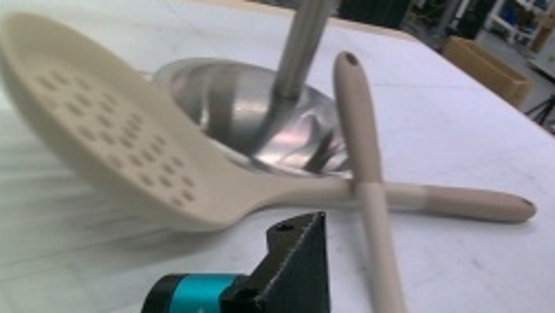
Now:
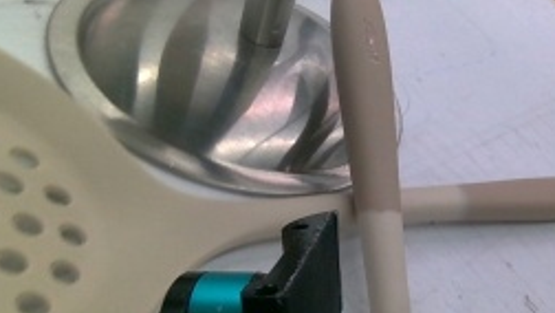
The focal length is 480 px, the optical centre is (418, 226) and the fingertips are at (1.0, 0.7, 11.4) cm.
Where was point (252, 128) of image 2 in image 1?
[282, 144]
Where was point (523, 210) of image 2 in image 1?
[468, 207]
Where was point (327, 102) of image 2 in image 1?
[331, 140]
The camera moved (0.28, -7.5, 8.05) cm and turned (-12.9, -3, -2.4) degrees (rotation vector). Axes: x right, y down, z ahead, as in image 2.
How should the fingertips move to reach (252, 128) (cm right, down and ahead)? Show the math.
In image 1: (282, 144)
Lens distortion: small
Corrected for the turn = (282, 144) rotated by (12.9, 3, 2.4) degrees = (307, 23)
Parallax in y = 23 - 128 = -105 px
Pixels from centre = 23 - 226 = -203 px
Depth = (focal length × move down - pixels from centre × move ahead) / parallax = (480 × (-7.5) - (-203) × 8.05) / (-105) = (-3600 - (-1634.15)) / (-105) = -1965.85 / (-105) = 18.7 cm
Right of the camera = (x - centre x) × depth / focal length = (252 - 418) × 18.7 / 480 = -6.5 cm
Down from the camera = (y - centre y) × depth / focal length = (128 - 226) × 18.7 / 480 = -3.8 cm
From the fingertips = (right, down, depth) - fingertips = (-6.5, -3.8, 18.7) - (1.0, 0.7, 11.4) = (-7.5, -4.5, 7.3) cm
Between the fingers? no
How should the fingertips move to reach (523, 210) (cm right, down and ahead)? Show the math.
In image 1: (468, 207)
Lens distortion: small
Corrected for the turn = (468, 207) rotated by (12.9, 3, 2.4) degrees = (499, 98)
Parallax in y = 98 - 210 = -112 px
Pixels from centre = 98 - 226 = -128 px
Depth = (focal length × move down - pixels from centre × move ahead) / parallax = (480 × (-7.5) - (-128) × 8.05) / (-112) = (-3600 - (-1030.4)) / (-112) = -2569.6 / (-112) = 22.9 cm
Right of the camera = (x - centre x) × depth / focal length = (523 - 418) × 22.9 / 480 = 5.0 cm
Down from the camera = (y - centre y) × depth / focal length = (210 - 226) × 22.9 / 480 = -0.8 cm
From the fingertips = (right, down, depth) - fingertips = (5.0, -0.8, 22.9) - (1.0, 0.7, 11.4) = (4.0, -1.5, 11.5) cm
Between the fingers? no
